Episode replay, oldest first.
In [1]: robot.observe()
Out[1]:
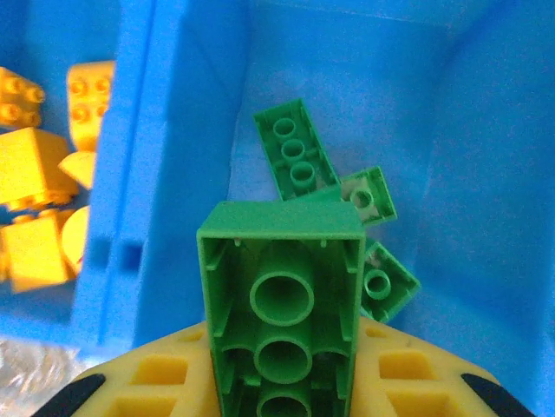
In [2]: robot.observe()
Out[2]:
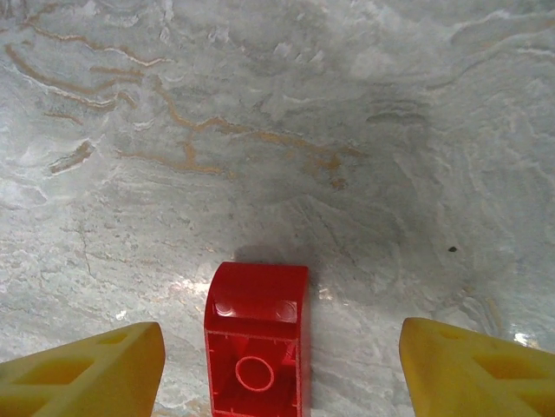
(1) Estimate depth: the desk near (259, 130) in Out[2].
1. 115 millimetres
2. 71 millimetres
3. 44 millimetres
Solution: 1. 115 millimetres
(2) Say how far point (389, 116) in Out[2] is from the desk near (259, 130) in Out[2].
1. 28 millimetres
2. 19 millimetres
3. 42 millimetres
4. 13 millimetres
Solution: 3. 42 millimetres
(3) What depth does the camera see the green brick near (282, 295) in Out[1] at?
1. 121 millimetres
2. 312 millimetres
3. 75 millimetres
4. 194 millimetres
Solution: 3. 75 millimetres
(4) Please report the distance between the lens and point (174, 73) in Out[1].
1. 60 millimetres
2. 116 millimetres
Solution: 2. 116 millimetres
